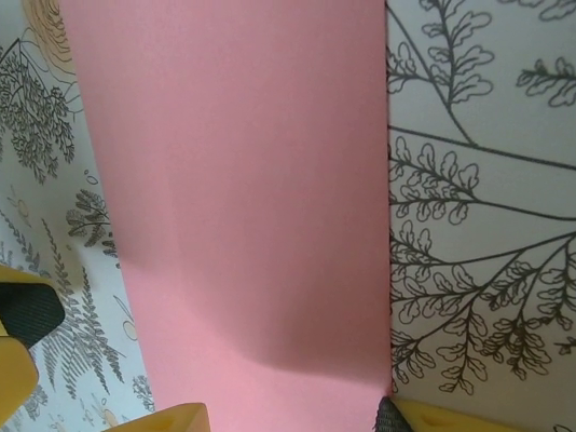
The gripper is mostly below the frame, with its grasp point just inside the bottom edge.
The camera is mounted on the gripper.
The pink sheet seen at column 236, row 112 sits 6.8 cm from the gripper's fingertips.
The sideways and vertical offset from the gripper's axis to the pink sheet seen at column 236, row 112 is 1.3 cm to the left and 6.2 cm up.
